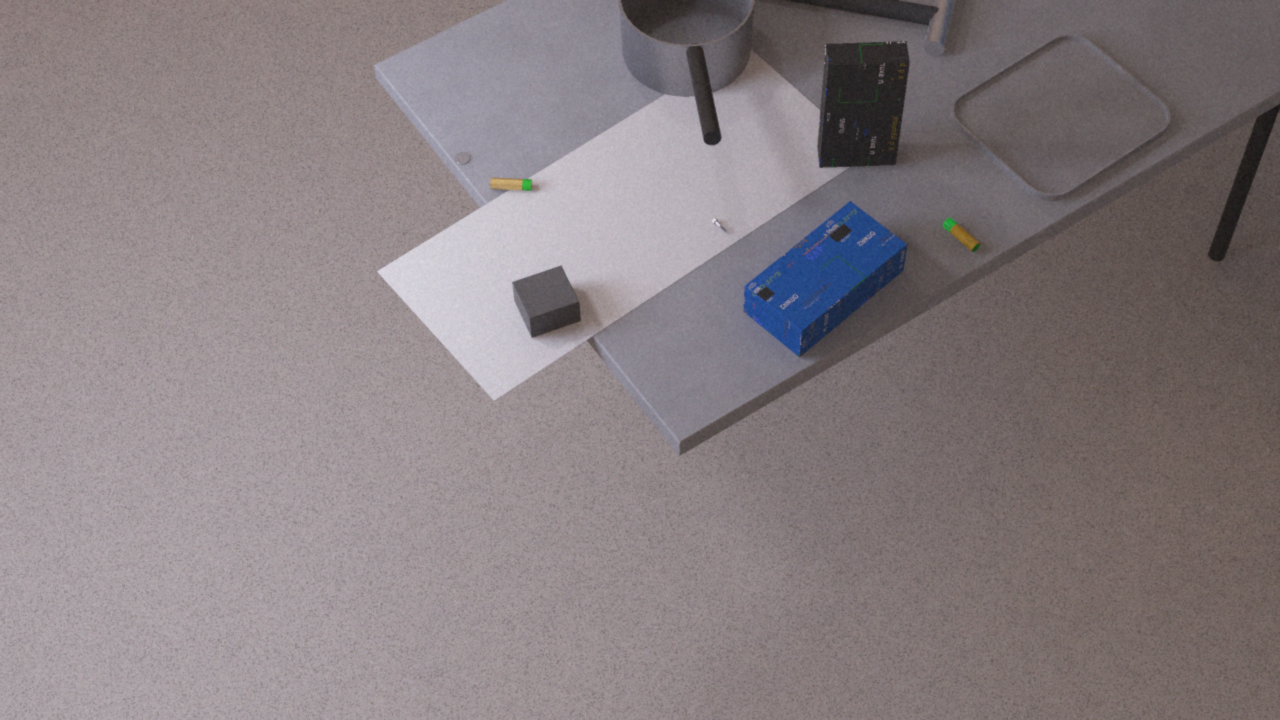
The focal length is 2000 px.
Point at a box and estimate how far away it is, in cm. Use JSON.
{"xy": [824, 278], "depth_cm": 229.9}
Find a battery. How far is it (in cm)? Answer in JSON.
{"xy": [961, 234], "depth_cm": 238.0}
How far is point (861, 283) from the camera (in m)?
2.297
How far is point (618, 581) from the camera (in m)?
3.052
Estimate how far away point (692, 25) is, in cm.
258.8
